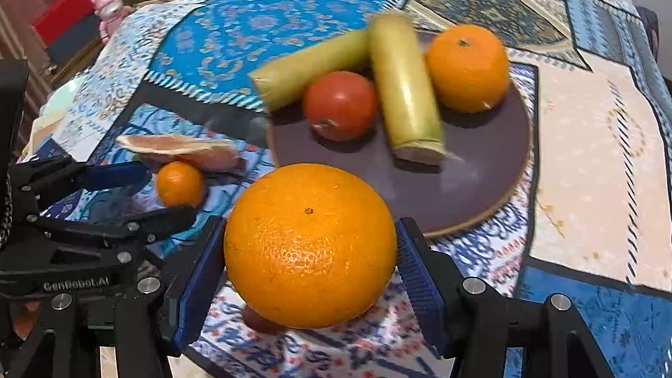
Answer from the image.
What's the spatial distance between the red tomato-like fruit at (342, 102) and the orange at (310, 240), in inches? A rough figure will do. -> Just about 5 in.
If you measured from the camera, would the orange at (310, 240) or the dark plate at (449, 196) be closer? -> The nearer one is the orange.
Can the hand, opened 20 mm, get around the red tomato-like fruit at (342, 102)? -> No
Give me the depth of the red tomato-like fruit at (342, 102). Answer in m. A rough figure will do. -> The red tomato-like fruit at (342, 102) sits about 0.20 m away.
